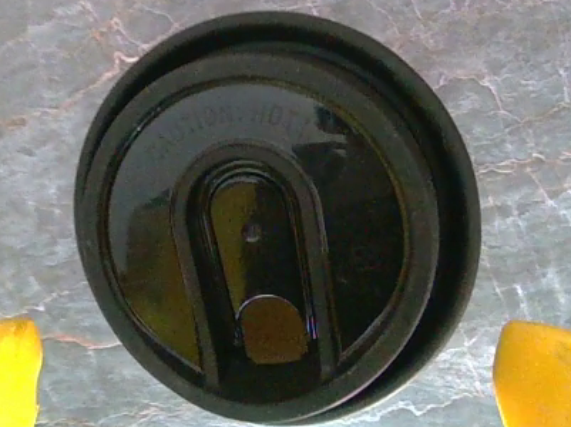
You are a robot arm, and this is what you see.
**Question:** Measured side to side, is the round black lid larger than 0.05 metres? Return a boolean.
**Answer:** true

